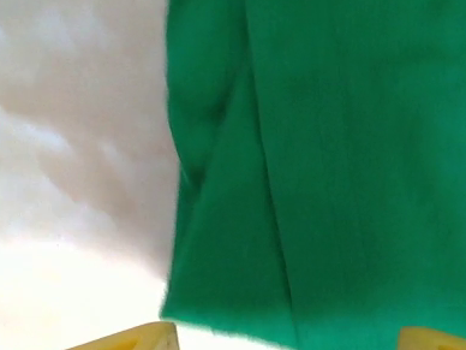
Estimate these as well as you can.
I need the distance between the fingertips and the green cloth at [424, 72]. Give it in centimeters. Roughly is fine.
8 centimetres
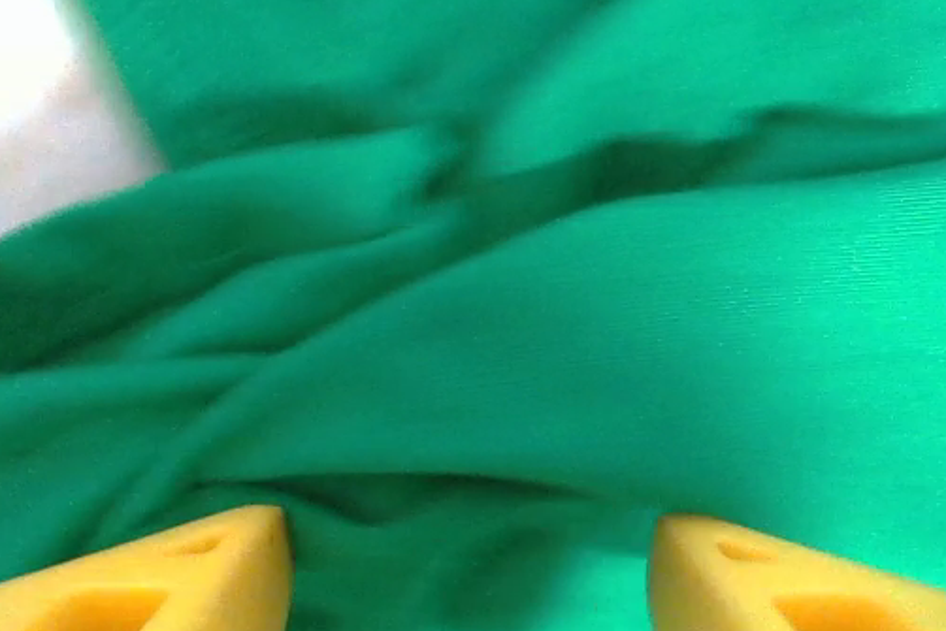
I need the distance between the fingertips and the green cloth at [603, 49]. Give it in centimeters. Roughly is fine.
7 centimetres
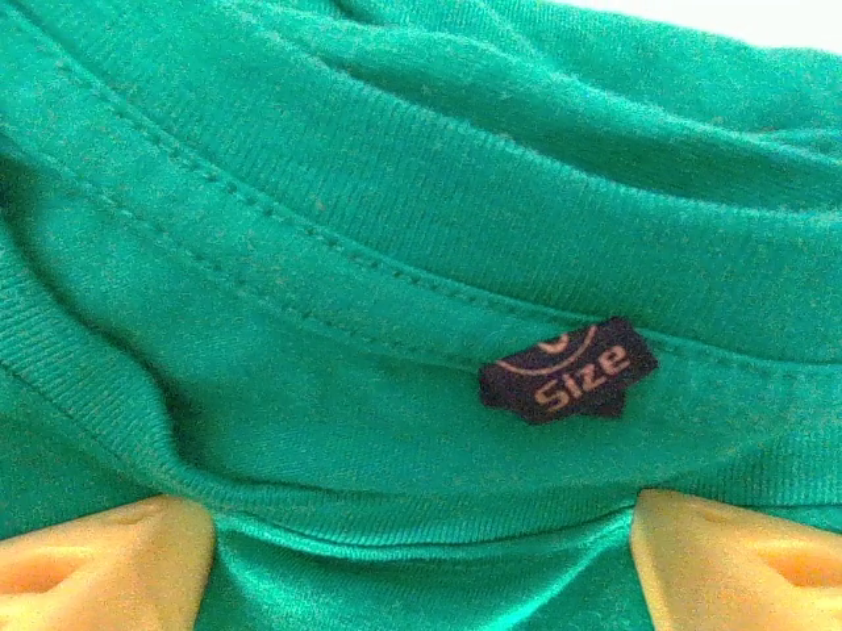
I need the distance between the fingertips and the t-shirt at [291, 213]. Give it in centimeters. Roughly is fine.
6 centimetres
